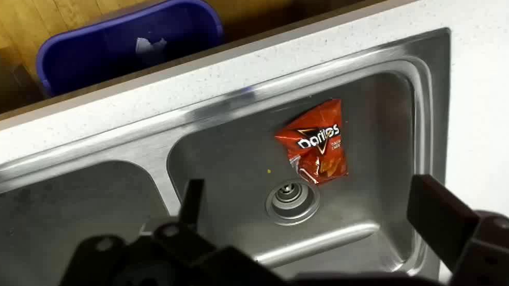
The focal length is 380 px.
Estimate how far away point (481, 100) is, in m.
0.544
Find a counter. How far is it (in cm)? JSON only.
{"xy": [507, 137], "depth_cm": 58.8}
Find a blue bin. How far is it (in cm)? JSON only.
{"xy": [120, 50], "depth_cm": 106.3}
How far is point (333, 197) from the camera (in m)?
0.769
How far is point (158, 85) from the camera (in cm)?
44.9
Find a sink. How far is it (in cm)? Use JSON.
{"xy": [161, 175], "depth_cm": 51.8}
